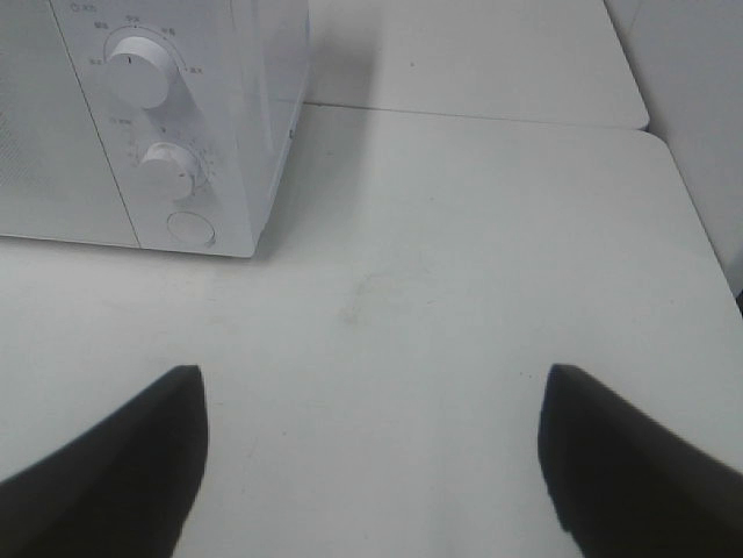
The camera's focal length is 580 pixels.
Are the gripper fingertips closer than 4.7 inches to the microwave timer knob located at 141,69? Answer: No.
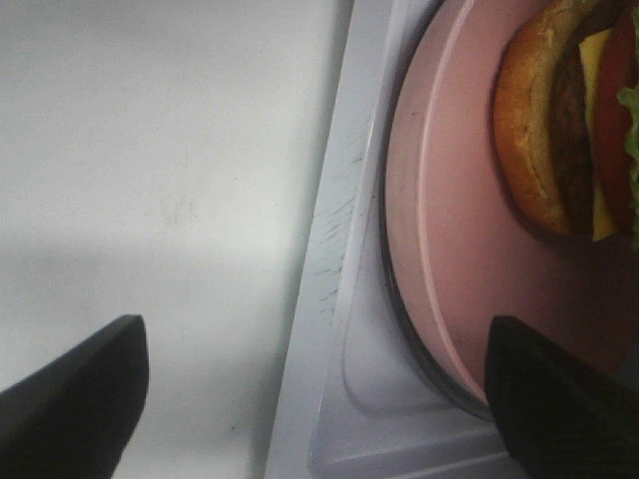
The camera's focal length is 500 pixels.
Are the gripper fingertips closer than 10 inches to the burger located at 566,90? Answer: Yes.
